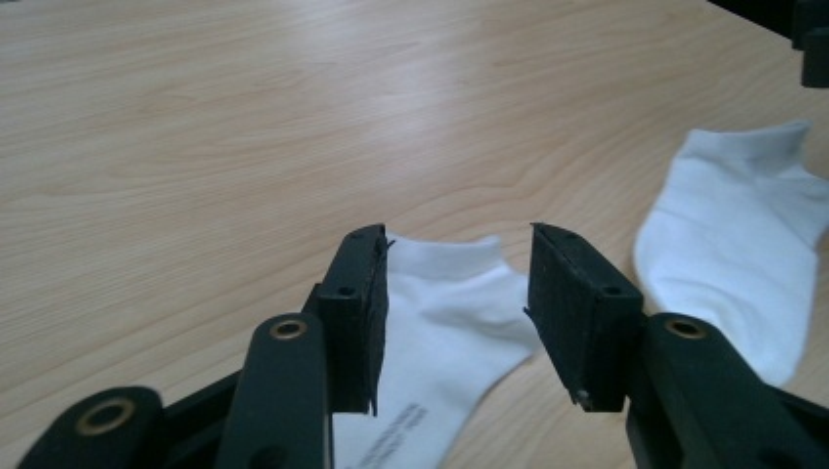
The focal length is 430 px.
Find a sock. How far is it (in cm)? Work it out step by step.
Location: (726, 258)
Edge pixels: (643, 225), (818, 258)
Span in pixels = sqrt((818 - 643)^2 + (258 - 225)^2) = 178 px
True span: about 8.7 cm
Depth = focal length * true span / span in pixels = 430 * 8.7 / 178 = 21.0 cm
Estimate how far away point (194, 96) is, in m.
0.272
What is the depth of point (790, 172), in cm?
26.1
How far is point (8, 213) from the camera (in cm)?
20.6
